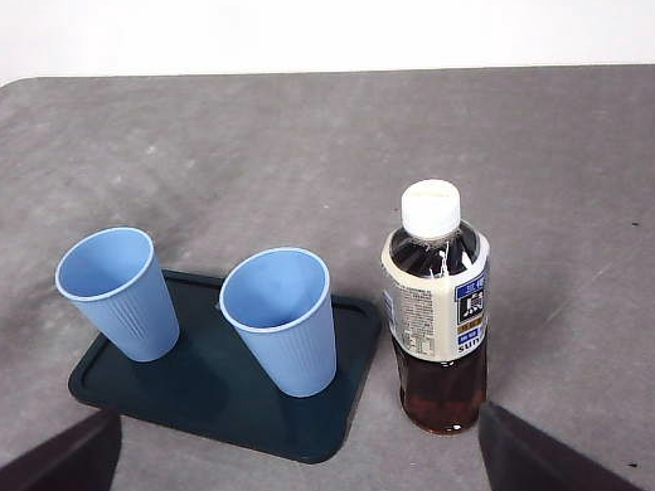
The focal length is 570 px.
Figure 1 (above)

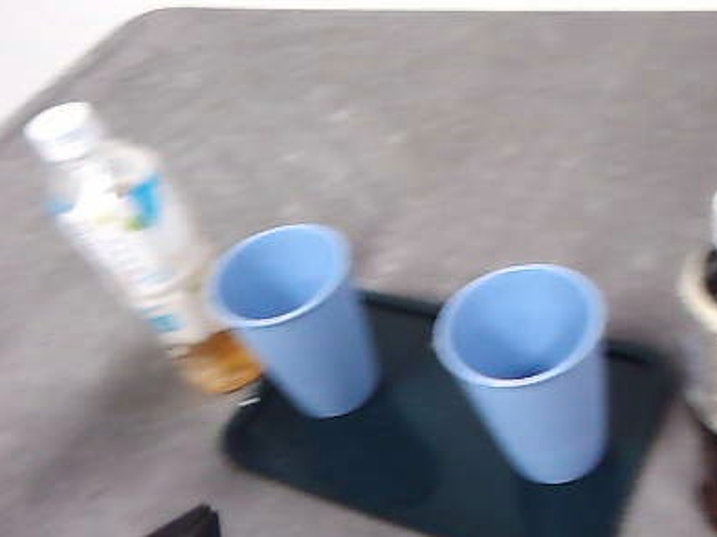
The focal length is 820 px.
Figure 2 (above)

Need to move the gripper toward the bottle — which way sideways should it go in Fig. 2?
Left.
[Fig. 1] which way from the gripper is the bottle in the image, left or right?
Right.
